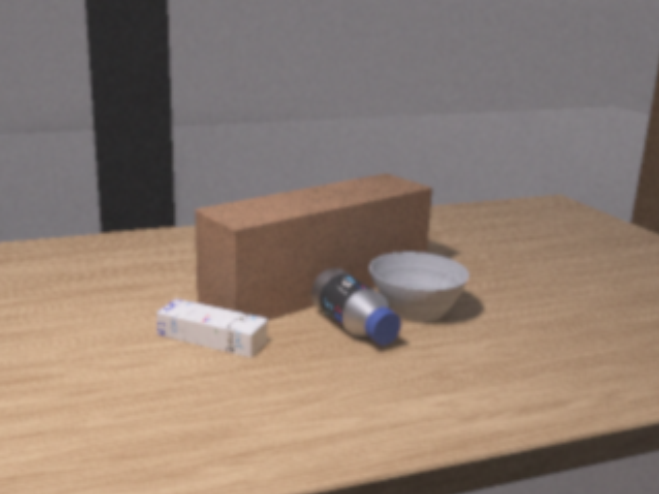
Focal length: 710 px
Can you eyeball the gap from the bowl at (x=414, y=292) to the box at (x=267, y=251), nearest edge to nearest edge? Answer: 0.013 m
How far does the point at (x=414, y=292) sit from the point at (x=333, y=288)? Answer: 0.073 m
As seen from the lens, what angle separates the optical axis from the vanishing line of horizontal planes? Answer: 21 deg
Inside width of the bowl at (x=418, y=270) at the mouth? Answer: 0.092 m
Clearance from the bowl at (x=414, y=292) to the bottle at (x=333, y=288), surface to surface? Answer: 0.012 m
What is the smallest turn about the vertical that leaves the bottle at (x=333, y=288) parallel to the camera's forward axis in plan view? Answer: 33 deg
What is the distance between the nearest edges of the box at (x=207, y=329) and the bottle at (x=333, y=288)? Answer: 0.063 m
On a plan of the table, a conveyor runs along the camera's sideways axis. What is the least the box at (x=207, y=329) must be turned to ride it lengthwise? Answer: 21 deg
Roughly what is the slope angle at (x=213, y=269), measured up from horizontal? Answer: 90 deg
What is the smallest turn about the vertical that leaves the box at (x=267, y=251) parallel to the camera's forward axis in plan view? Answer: 50 deg
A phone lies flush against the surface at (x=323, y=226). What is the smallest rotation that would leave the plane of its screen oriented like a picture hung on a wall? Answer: 0 deg
